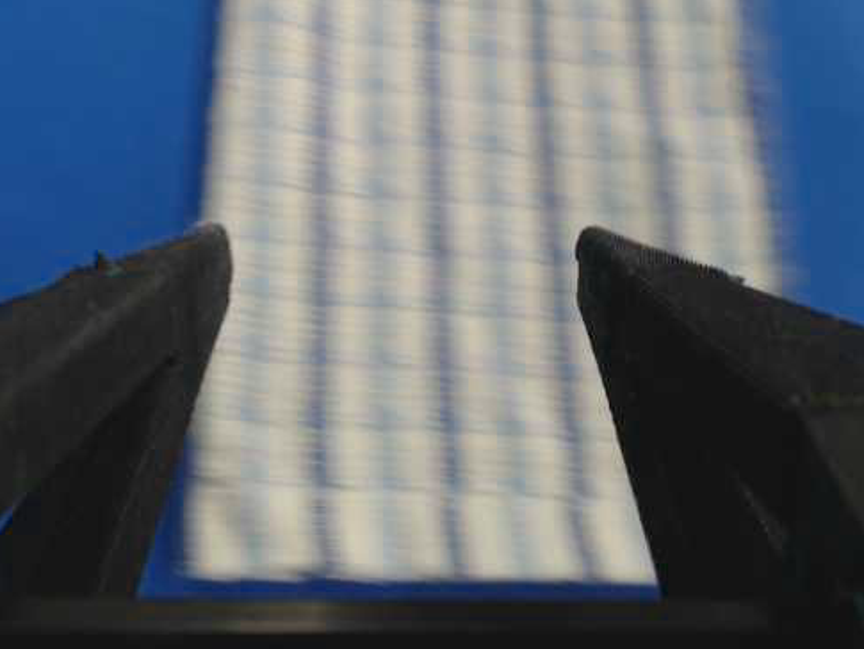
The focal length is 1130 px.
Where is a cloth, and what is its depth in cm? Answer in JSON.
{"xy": [485, 50], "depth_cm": 28.3}
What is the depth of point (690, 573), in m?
0.123
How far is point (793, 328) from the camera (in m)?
0.113
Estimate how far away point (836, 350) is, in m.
0.107
